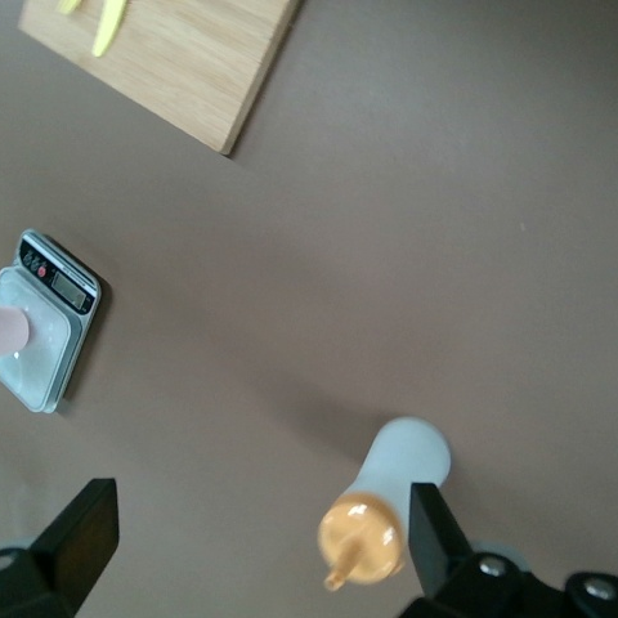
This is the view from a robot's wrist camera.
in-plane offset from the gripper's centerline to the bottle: right by 0.053 m / down by 0.094 m
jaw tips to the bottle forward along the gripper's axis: 0.138 m
